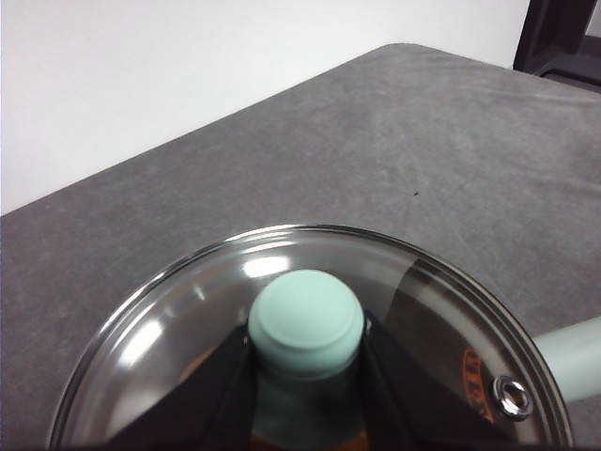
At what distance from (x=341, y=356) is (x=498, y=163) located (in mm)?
447

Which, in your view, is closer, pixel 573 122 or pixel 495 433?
pixel 495 433

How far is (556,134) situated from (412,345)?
0.474 meters

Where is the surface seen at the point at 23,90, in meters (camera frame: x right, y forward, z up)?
(-0.267, 0.403, 0.127)

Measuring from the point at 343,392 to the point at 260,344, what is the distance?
0.081 ft

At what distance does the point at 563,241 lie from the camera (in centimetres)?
39.1

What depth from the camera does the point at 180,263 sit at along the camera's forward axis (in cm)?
18.1

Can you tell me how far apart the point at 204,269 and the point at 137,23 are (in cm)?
37.5

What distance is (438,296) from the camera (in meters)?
0.173

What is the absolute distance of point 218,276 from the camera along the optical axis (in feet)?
0.605

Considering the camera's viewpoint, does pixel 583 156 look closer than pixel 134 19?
No

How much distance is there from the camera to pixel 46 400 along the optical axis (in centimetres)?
28.8

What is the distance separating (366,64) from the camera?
27.77 inches

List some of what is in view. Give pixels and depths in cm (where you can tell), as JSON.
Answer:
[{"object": "lid", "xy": [189, 311], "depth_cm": 17.5}, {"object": "small steel vent ring", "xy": [512, 396]}]

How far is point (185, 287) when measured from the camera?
0.586 feet

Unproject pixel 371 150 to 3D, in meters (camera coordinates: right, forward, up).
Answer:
(0.076, 0.511, 0.090)

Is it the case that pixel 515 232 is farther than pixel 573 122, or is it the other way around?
pixel 573 122

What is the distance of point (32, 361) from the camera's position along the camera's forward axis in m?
0.311
